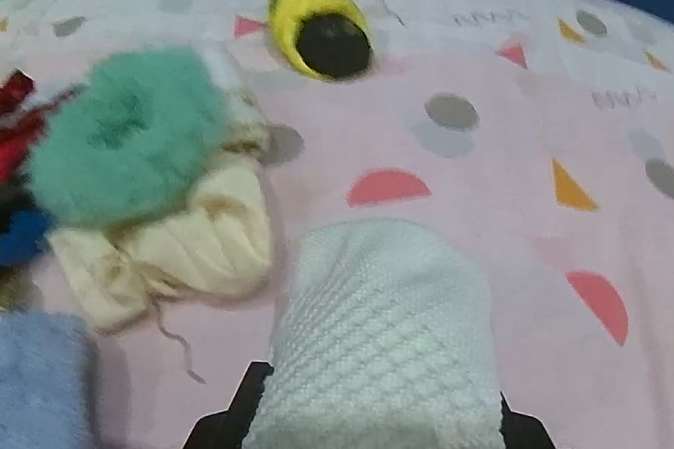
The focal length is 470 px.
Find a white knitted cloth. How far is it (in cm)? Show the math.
Location: (380, 332)
Opposite edges: (259, 402), (497, 373)
Apparent size = sqrt((497 - 259)^2 + (402 - 373)^2) = 240 px
Physical size ≈ 4.9 cm
Distance from the camera = focal length * physical size / apparent size = 470 * 4.9 / 240 = 9.6 cm
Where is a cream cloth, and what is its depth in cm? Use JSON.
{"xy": [196, 248], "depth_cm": 17.1}
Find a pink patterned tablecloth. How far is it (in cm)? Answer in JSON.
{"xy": [601, 210], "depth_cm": 22.6}
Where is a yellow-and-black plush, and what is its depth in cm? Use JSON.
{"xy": [319, 27], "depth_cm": 25.7}
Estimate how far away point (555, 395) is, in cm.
17.1
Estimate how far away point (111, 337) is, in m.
0.172
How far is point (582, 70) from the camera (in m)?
0.300
